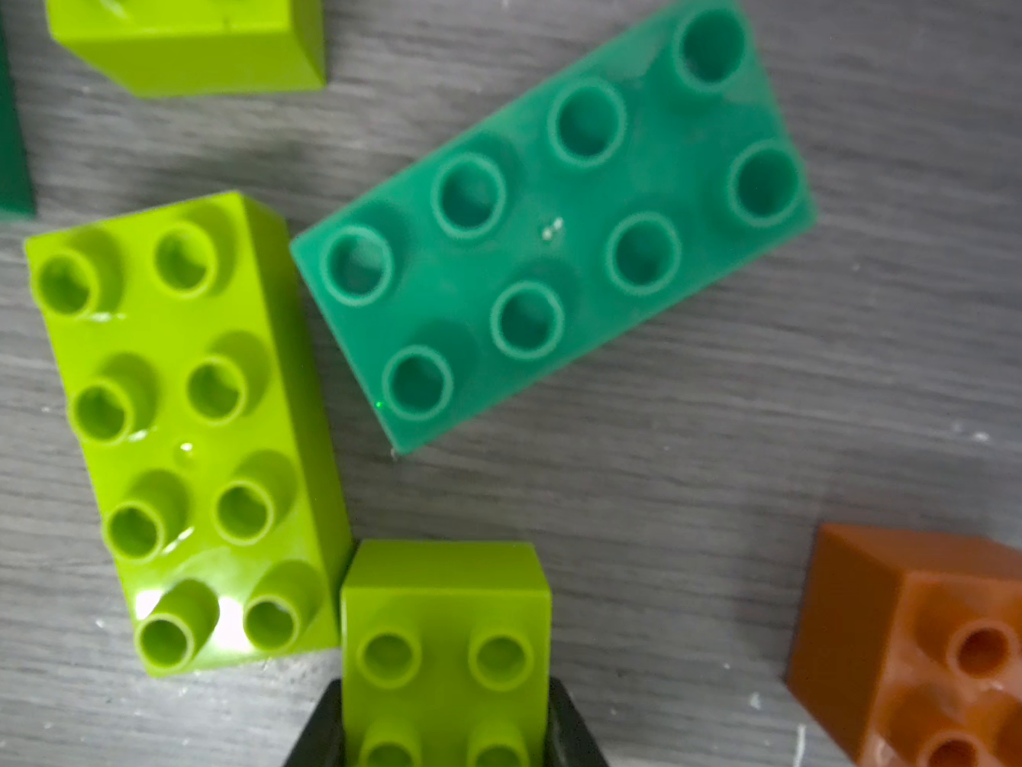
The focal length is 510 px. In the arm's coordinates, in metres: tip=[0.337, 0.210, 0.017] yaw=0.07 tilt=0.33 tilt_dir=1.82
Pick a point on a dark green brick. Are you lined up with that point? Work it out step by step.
Dark green brick: pixel (552, 218)
Going straight down, the gripper lands at: (452, 703)
Gap right in the image ≈ 0.015 m
Gap up in the image ≈ 0.078 m
Image right, in the arm's axes = (cos(yaw), sin(yaw)) = (cos(0.07), sin(0.07)) = (0.998, 0.070)
Image up, in the arm's axes = (-sin(yaw), cos(yaw)) = (-0.070, 0.998)
Move = gap right * image right + gap up * image up = 0.015 * (0.998, 0.070) + 0.078 * (-0.070, 0.998) = (0.010, 0.079) m
Target = tip + move = (0.337, 0.210) + (0.010, 0.079) = (0.347, 0.289) m
Distance to move = sqrt(0.010^2 + 0.079^2) = 0.080 m
Lined up (within 0.02 m)? 0.080 >= 0.02, so no
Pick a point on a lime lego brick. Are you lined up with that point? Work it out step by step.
Lime lego brick: pixel (445, 616)
Going straight down, the gripper lands at: (452, 703)
Gap right in the image ≈ 0.000 m
Gap up in the image ≈ 0.025 m
Image right, in the arm's axes = (cos(yaw), sin(yaw)) = (cos(0.07), sin(0.07)) = (0.998, 0.070)
Image up, in the arm's axes = (-sin(yaw), cos(yaw)) = (-0.070, 0.998)
Move = gap right * image right + gap up * image up = 0.000 * (0.998, 0.070) + 0.025 * (-0.070, 0.998) = (-0.002, 0.025) m
Target = tip + move = (0.337, 0.210) + (-0.002, 0.025) = (0.335, 0.235) m
Distance to move = sqrt((-0.002)^2 + 0.025^2) = 0.025 m
Lined up (within 0.02 m)? 0.025 >= 0.02, so no
